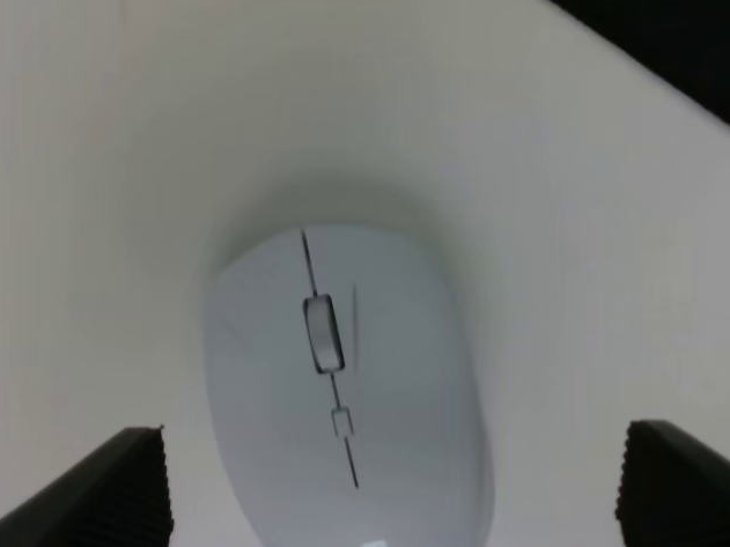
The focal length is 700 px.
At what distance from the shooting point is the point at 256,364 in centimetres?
16.2

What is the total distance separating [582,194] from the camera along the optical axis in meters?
0.158

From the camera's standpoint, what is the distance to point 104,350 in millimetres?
167

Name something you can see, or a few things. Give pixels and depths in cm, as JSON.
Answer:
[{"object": "mouse", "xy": [340, 378], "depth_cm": 16.0}]

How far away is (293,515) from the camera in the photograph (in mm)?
170

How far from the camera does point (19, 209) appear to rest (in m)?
0.158

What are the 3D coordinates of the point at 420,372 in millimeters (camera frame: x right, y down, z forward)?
(13, 23, 161)

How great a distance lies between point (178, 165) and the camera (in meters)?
0.155

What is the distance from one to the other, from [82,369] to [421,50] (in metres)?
0.107

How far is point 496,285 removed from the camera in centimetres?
16.4

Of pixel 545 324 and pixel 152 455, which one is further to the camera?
pixel 545 324

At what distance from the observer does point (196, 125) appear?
0.152 meters

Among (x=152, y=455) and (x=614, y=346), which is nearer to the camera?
(x=152, y=455)

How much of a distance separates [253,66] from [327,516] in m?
0.104

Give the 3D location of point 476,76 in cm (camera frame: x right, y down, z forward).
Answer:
(2.4, -4.2, 15.0)

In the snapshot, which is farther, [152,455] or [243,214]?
[243,214]

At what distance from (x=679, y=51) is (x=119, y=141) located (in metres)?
0.120
